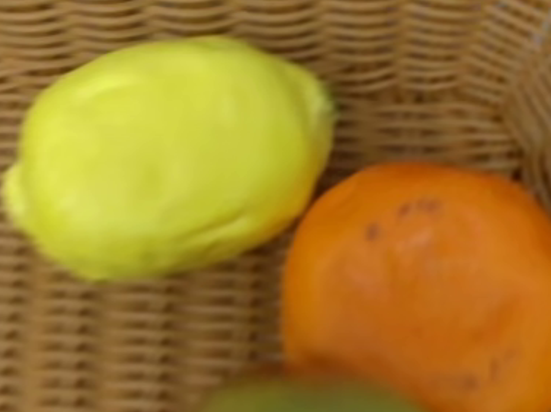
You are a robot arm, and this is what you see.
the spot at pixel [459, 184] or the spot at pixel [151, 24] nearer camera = spot at pixel [459, 184]
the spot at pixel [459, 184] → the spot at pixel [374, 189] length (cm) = 2
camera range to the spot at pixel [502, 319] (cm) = 20
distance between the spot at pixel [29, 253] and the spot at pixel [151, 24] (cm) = 8
